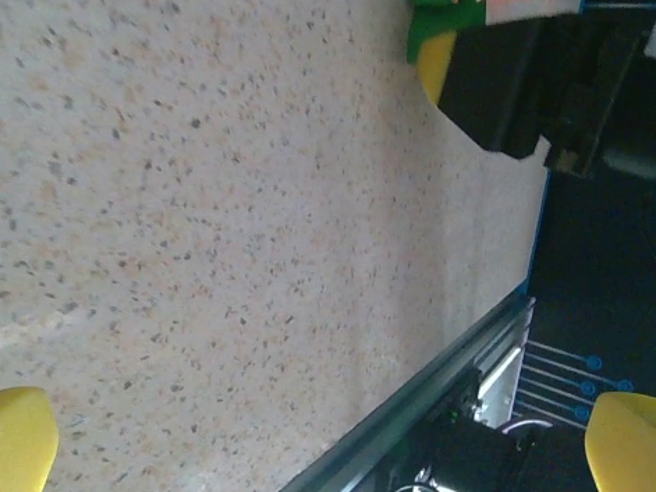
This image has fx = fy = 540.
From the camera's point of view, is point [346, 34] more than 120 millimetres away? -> Yes
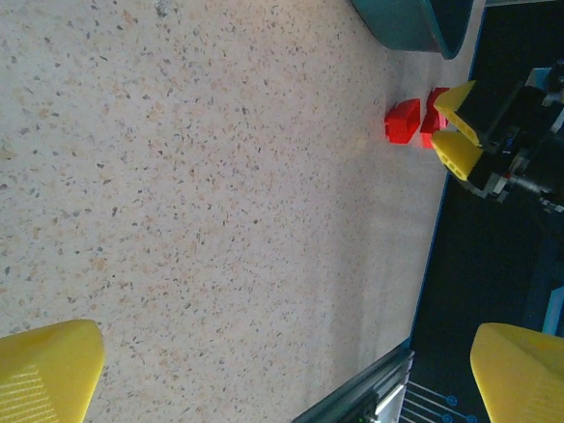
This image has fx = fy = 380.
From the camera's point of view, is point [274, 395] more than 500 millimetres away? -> No
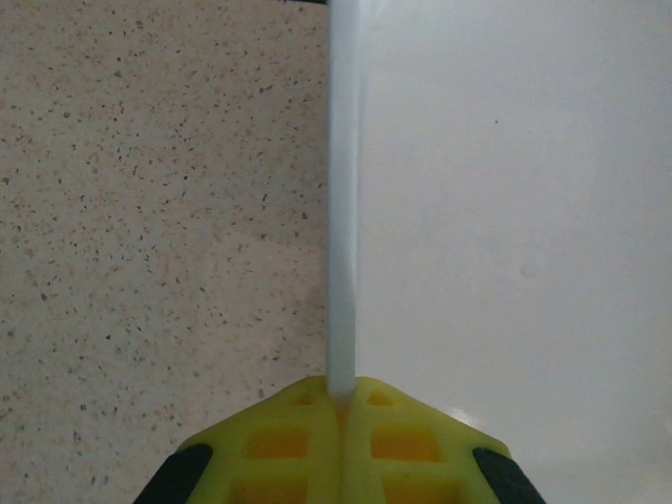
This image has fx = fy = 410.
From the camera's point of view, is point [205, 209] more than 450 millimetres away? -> No
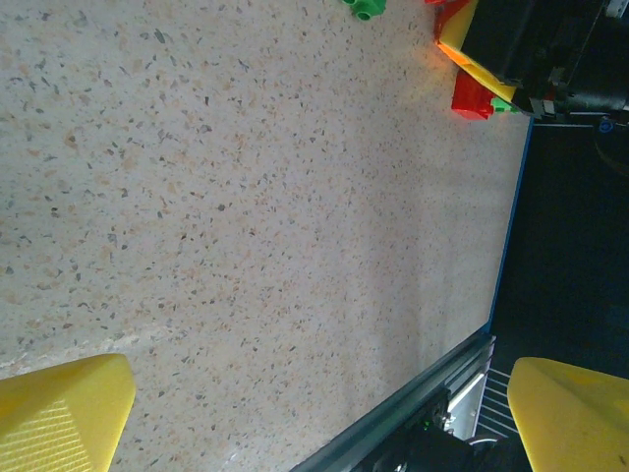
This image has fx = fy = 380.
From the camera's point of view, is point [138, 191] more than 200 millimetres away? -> No
